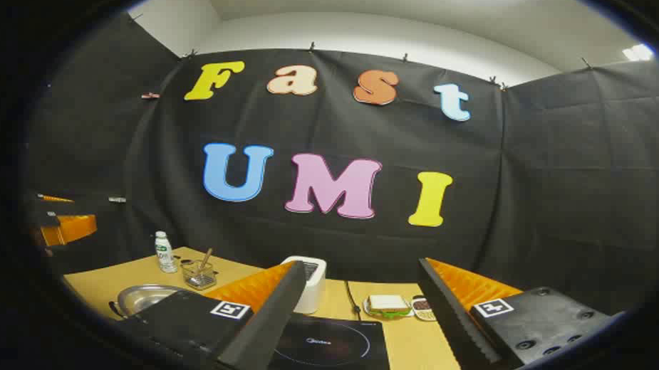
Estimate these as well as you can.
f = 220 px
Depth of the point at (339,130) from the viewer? 80.5 centimetres.
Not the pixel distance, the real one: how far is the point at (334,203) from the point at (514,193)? It comes to 78.0 centimetres.
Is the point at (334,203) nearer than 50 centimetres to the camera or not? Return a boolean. False
